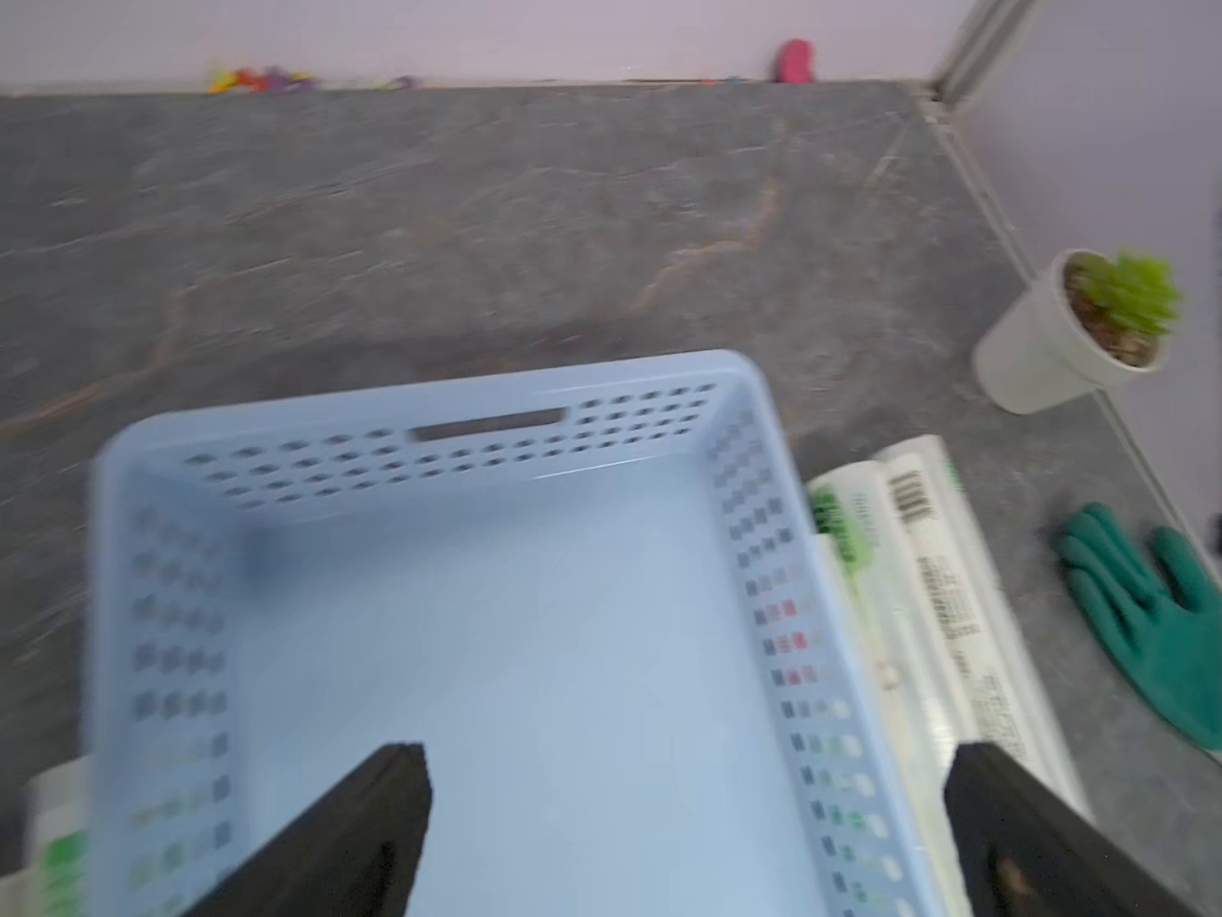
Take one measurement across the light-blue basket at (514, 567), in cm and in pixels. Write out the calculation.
Physical size ~ 28.1 cm
Edge pixels: (88, 655), (858, 655)
Apparent size = 858 - 88 = 770 px
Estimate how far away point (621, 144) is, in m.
0.42
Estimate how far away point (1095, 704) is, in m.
0.36
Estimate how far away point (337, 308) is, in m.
0.31
